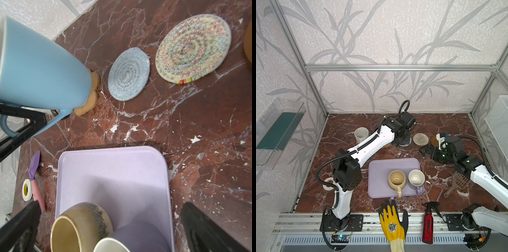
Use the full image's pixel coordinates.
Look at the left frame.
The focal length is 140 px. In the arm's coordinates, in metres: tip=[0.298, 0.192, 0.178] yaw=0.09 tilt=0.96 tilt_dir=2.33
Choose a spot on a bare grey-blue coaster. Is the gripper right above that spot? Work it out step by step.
Bare grey-blue coaster: pixel (128, 73)
Going straight down, the gripper lands at: (179, 181)
Offset right in the picture ≈ -0.077 m
Offset up in the picture ≈ 0.200 m
Picture right, in the arm's axes = (cos(yaw), sin(yaw)) = (cos(0.09), sin(0.09)) = (0.996, 0.090)
Picture up, in the arm's axes = (-sin(yaw), cos(yaw)) = (-0.090, 0.996)
Move = offset right * picture right + offset up * picture up = -0.077 * (0.996, 0.090) + 0.200 * (-0.090, 0.996) = (-0.095, 0.192) m
New position = tip + move = (0.298, 0.192) + (-0.095, 0.192) = (0.203, 0.384) m
Distance to move = sqrt((-0.095)^2 + 0.192^2) = 0.214 m
Lined up (within 0.02 m)? 0.214 >= 0.02, so no
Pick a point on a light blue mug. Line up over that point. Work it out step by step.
Light blue mug: pixel (38, 70)
Going straight down, the gripper lands at: (179, 181)
Offset right in the picture ≈ -0.068 m
Offset up in the picture ≈ 0.114 m
Picture right, in the arm's axes = (cos(yaw), sin(yaw)) = (cos(0.09), sin(0.09)) = (0.996, 0.090)
Picture up, in the arm's axes = (-sin(yaw), cos(yaw)) = (-0.090, 0.996)
Move = offset right * picture right + offset up * picture up = -0.068 * (0.996, 0.090) + 0.114 * (-0.090, 0.996) = (-0.078, 0.107) m
New position = tip + move = (0.298, 0.192) + (-0.078, 0.107) = (0.220, 0.299) m
Distance to move = sqrt((-0.078)^2 + 0.107^2) = 0.132 m
Already lined up (within 0.02 m)? 0.132 >= 0.02, so no
